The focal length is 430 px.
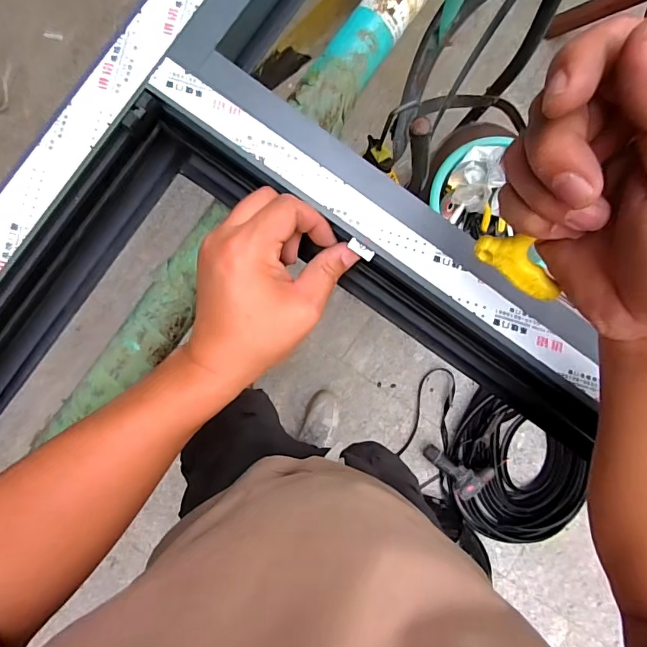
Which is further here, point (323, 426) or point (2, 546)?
point (323, 426)

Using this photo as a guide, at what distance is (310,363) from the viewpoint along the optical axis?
4.837 ft

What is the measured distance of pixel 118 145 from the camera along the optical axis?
315 mm

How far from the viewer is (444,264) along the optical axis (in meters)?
0.316

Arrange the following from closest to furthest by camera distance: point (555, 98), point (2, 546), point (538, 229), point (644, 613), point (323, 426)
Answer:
point (555, 98) < point (538, 229) < point (2, 546) < point (644, 613) < point (323, 426)

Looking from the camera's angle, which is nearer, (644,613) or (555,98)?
(555,98)

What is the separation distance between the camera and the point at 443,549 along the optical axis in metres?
0.337

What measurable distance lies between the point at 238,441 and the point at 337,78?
538 mm

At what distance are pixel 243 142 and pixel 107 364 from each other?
0.715 feet

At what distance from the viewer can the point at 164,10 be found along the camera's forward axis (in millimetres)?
306

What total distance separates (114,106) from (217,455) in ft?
1.783

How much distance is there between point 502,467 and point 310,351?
0.752 meters

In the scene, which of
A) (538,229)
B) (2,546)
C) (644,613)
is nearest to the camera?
(538,229)

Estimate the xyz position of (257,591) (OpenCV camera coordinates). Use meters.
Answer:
(-0.037, 0.149, 0.240)

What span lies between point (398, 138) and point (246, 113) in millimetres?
396

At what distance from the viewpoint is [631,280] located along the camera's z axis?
19.2 cm

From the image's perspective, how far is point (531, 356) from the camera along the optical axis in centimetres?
31.9

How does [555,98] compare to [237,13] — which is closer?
[555,98]

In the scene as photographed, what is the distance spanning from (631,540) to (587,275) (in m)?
0.189

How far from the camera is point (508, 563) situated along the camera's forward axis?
4.934ft

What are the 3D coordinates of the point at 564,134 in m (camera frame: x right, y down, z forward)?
(0.098, -0.077, 0.175)

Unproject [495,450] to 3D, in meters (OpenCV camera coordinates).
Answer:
(0.577, 0.426, 1.447)

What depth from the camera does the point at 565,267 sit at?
0.228 metres
